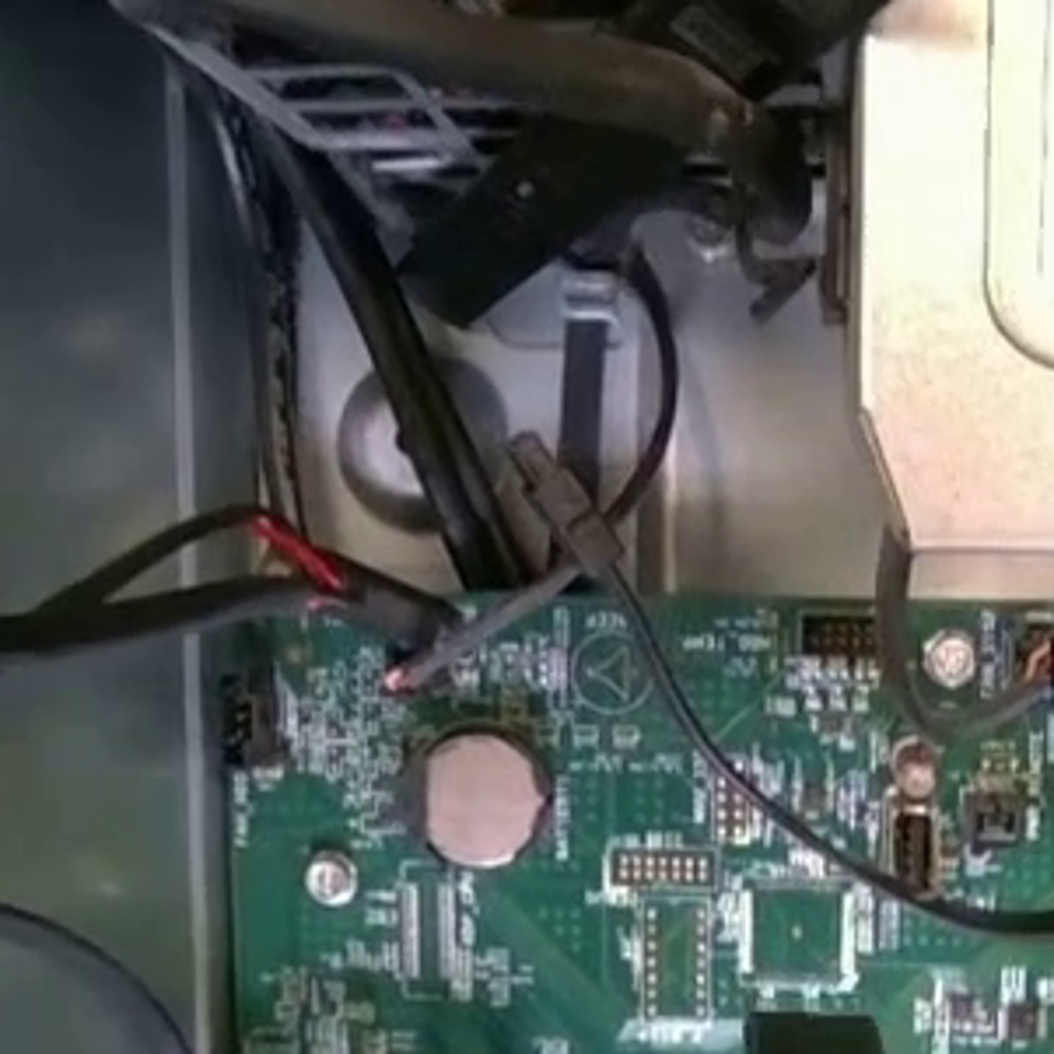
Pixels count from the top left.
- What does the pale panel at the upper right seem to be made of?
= It seems to be made of metal.
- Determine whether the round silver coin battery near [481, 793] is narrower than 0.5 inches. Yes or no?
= No.
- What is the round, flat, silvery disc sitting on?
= The disc is on the green circuit board.
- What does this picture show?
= It shows the inside of an electronic device, with a circuit board, several dark cables and metal panels around them.
